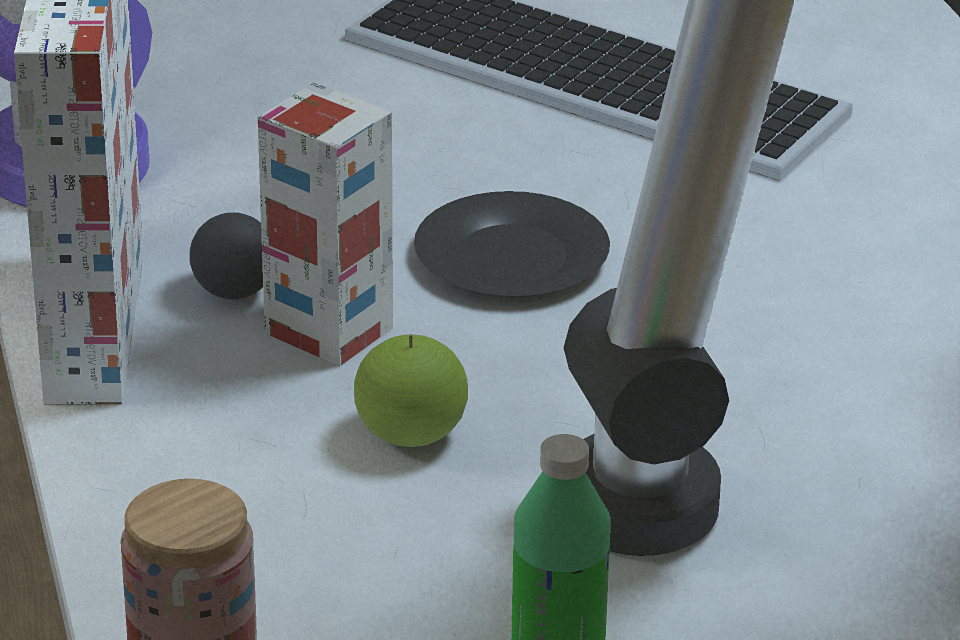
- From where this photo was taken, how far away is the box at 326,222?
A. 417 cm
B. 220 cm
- B.
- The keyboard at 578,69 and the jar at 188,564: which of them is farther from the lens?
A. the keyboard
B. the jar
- A.
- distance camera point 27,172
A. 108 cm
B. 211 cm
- B.
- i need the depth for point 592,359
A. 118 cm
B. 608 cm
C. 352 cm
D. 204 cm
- D.
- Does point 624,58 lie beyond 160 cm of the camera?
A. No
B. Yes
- B.
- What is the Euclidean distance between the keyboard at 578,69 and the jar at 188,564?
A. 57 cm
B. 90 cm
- B.
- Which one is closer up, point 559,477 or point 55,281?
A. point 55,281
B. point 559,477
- B.
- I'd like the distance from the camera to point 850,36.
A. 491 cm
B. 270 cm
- B.
